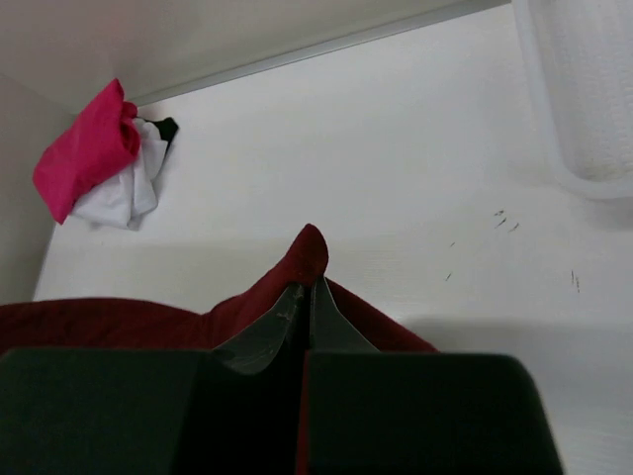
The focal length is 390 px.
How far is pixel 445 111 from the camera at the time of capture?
0.488 m

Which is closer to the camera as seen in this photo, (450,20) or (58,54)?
(450,20)

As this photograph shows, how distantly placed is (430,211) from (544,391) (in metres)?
0.215

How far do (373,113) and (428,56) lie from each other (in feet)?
0.346

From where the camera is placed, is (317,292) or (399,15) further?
(399,15)

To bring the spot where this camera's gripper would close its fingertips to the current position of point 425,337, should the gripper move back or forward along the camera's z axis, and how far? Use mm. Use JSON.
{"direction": "forward", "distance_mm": 268}

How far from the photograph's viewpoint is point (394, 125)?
51.3 cm

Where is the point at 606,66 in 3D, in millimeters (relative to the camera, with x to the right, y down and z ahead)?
(307, -183, 418)

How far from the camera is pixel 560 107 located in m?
0.429

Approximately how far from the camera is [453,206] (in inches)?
17.60

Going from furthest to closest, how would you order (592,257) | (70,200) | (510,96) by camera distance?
(70,200) > (510,96) > (592,257)

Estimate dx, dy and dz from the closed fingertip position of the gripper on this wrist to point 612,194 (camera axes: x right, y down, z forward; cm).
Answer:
(22.5, -5.0, 14.3)

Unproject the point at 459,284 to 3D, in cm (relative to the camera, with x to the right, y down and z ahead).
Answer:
(14.5, 5.4, 41.9)

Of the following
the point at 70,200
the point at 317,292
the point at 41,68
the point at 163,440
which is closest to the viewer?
the point at 163,440

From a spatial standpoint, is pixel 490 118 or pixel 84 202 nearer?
pixel 490 118

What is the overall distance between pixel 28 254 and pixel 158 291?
1.226ft

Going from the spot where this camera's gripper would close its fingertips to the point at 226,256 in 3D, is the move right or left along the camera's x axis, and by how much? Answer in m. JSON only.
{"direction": "left", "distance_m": 0.138}

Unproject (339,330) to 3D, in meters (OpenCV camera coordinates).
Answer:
(0.003, 0.022, 0.092)

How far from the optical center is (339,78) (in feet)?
1.885

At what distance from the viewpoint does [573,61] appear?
436 millimetres

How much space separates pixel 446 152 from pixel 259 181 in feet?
0.881

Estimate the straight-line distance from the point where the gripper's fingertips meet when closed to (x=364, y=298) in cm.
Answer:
31.7

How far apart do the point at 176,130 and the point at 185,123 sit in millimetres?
21

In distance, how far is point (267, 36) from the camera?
0.606 metres

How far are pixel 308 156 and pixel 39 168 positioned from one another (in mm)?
496

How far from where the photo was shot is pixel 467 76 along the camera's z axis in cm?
49.0

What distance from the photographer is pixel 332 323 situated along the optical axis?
9.6 centimetres
